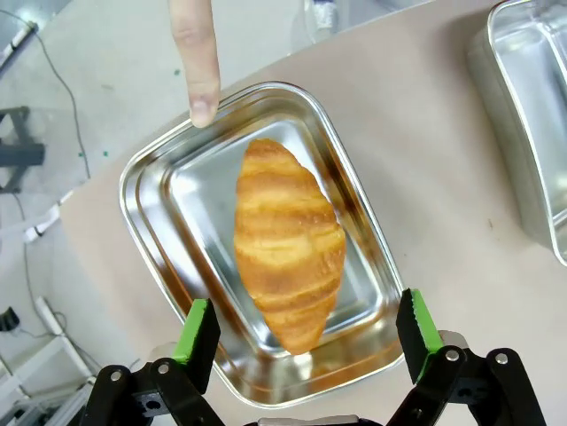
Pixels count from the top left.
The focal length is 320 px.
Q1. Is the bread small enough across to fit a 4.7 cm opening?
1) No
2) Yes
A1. 1

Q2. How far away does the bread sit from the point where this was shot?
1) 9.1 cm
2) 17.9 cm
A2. 2

